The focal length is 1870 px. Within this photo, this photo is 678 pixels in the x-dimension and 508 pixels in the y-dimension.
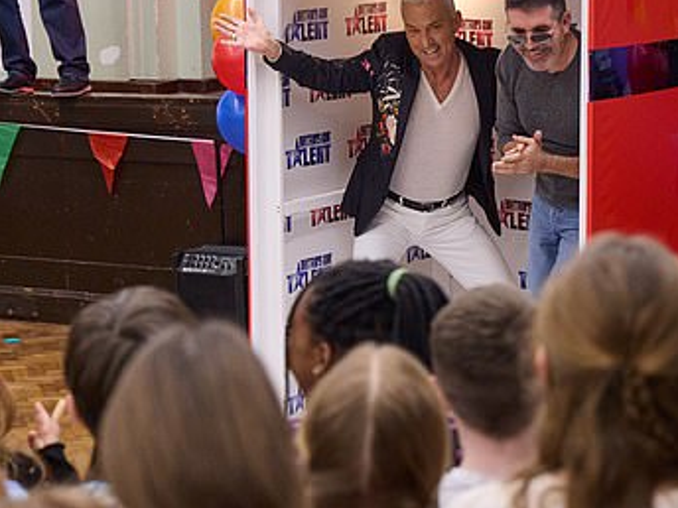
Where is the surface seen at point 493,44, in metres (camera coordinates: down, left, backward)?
(-0.66, -0.48, -5.87)

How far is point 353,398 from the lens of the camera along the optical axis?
225cm

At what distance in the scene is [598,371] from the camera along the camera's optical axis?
1.93m

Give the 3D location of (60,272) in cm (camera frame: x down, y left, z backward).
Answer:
(8, 116, -774)

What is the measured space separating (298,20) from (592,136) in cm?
110

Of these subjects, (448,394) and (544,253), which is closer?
(448,394)

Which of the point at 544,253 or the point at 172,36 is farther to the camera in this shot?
the point at 172,36

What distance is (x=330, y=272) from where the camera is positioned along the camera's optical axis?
3.28m

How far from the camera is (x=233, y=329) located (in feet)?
6.11

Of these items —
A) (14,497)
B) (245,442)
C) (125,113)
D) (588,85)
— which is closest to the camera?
(245,442)

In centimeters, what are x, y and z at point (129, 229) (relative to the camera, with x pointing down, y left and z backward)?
(-10, 85, -753)

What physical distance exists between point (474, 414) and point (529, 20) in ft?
9.68

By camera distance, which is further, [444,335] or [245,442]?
[444,335]

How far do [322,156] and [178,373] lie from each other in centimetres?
399

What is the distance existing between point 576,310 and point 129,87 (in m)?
5.87

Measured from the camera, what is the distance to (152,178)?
7.42 m

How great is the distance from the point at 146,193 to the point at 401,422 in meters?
5.28

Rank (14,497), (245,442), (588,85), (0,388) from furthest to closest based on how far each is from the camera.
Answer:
1. (588,85)
2. (0,388)
3. (14,497)
4. (245,442)

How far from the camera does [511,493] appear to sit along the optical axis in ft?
6.42

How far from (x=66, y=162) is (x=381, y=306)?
461 centimetres

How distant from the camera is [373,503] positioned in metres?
2.27

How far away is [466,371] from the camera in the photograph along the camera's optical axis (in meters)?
2.48

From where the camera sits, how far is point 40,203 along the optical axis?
25.4 feet
